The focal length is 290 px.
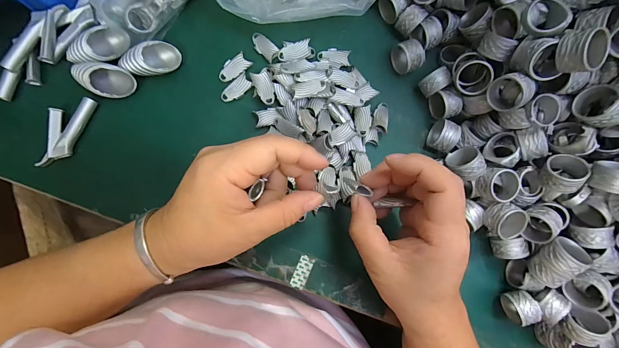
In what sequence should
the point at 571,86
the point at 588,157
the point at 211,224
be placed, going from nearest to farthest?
the point at 211,224
the point at 571,86
the point at 588,157

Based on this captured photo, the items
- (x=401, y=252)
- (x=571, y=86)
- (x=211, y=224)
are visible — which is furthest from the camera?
(x=571, y=86)

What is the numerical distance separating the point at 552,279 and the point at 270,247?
0.227 metres

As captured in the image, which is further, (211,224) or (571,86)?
(571,86)

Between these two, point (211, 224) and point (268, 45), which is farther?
point (268, 45)

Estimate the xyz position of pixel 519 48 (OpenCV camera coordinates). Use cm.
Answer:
(16.3, -9.7, 23.1)

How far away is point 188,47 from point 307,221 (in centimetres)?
18.8

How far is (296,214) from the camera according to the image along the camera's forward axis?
7.63 inches

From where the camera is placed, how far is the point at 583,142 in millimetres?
219

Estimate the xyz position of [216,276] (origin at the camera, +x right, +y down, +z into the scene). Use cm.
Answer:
(-9.1, 10.0, 28.2)

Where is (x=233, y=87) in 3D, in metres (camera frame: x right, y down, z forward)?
(-0.067, -0.076, 0.257)

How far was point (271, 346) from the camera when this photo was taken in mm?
197

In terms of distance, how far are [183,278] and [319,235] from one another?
132 millimetres

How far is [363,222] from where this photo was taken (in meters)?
0.204

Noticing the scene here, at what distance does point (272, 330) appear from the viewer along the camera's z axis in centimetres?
20.7

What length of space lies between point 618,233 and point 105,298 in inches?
14.59

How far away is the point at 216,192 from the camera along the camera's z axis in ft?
0.550

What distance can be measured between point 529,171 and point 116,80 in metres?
0.357

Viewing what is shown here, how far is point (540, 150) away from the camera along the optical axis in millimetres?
234

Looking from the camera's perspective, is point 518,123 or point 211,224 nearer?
point 211,224

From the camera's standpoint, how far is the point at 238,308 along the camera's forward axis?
211 mm

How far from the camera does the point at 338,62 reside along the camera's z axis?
27.1 centimetres

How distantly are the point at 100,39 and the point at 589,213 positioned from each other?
16.81 inches
